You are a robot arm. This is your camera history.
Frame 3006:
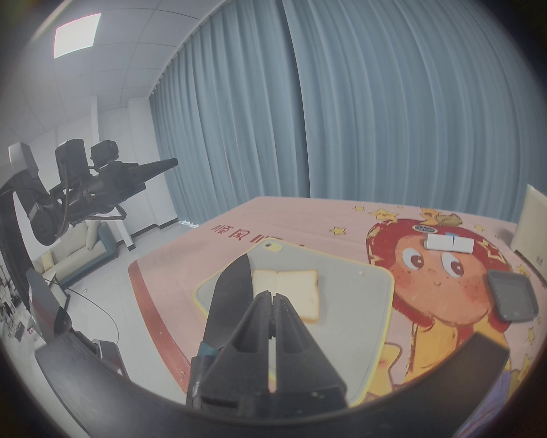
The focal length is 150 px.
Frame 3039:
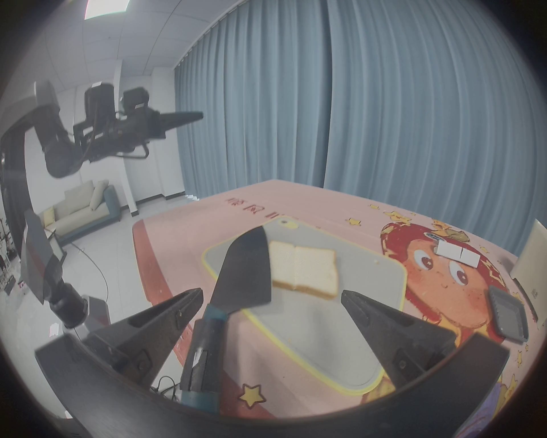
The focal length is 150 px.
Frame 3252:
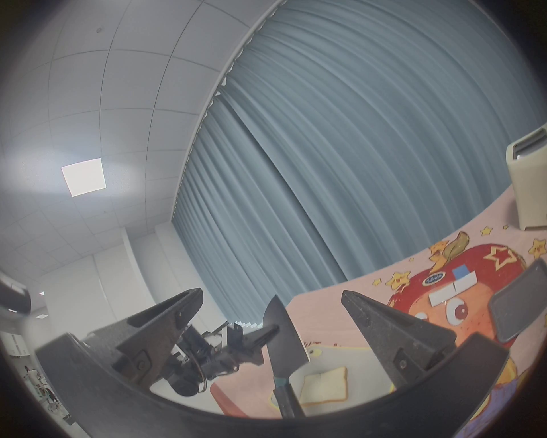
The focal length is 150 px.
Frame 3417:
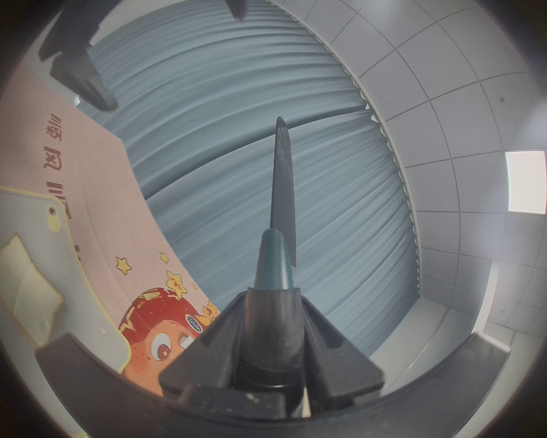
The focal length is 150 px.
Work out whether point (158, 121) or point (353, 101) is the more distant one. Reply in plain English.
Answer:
The more distant is point (353, 101).
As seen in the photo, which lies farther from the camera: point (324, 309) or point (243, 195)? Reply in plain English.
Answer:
Point (324, 309) is the more distant one.
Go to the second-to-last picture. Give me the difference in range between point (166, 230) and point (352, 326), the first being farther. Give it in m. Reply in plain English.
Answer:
Around 2.865 m deeper.
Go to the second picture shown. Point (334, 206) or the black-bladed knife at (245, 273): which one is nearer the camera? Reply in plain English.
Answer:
That's the black-bladed knife at (245, 273).
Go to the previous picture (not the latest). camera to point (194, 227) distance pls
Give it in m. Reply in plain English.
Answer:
Somewhere near 2.550 m.
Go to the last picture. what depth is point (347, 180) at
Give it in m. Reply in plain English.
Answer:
I'd estimate 1.224 m.
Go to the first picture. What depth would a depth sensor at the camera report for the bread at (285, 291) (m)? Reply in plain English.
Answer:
0.182 m or so.
